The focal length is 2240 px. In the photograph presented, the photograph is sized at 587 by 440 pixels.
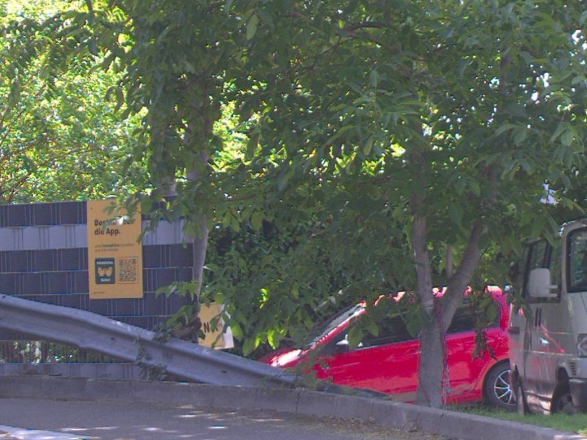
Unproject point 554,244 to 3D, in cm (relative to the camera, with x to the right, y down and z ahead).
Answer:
(191, 18, 1640)

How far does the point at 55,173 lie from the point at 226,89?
6.99m

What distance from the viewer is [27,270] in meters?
19.9

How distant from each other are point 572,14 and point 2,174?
11.8 meters

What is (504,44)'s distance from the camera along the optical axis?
15584mm

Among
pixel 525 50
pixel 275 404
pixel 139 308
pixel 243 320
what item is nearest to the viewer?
pixel 525 50

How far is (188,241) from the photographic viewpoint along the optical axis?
745 inches

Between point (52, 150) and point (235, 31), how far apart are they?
375 inches

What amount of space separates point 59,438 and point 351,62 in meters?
3.80

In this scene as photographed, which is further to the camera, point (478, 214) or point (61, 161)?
point (61, 161)

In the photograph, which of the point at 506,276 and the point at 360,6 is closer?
the point at 360,6

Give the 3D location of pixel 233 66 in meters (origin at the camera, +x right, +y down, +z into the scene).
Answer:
(-0.45, -1.16, 17.04)

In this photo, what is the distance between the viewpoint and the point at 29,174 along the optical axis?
26.1m

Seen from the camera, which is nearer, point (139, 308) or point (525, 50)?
point (525, 50)

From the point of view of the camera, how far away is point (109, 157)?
26.8 metres

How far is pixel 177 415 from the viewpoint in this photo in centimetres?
1718

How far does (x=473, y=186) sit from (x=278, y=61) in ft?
6.65

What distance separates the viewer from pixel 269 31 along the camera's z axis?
17.9 metres

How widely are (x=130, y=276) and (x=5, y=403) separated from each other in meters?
1.54

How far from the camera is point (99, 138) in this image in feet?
82.8

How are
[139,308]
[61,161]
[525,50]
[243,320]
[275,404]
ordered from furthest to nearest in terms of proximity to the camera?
[61,161], [243,320], [139,308], [275,404], [525,50]

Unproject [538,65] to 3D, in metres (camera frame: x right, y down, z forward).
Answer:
(1.71, -1.07, 15.63)

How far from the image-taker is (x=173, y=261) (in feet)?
62.4
